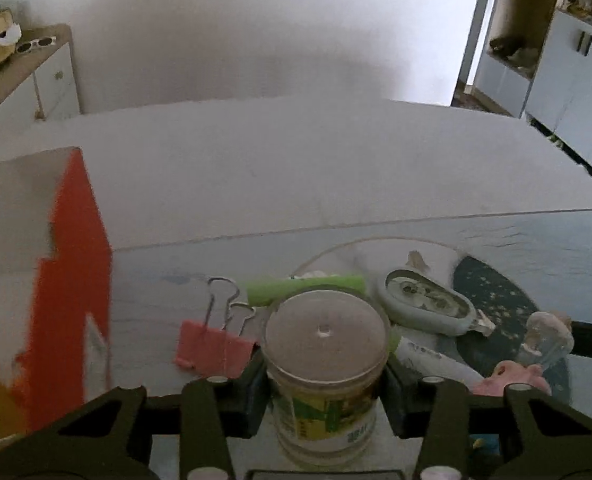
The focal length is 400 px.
Of the cabinet @ (36, 65) and point (248, 90), the one in front from the camera's view is the cabinet @ (36, 65).
From the lens, the pink binder clip @ (212, 345) is about 9 inches away.
The grey correction-tape dispenser @ (428, 302) and the pink binder clip @ (212, 345) sit about 6 inches from each other.
The Euclidean distance from point (183, 375) to point (195, 69) measures 42 inches.
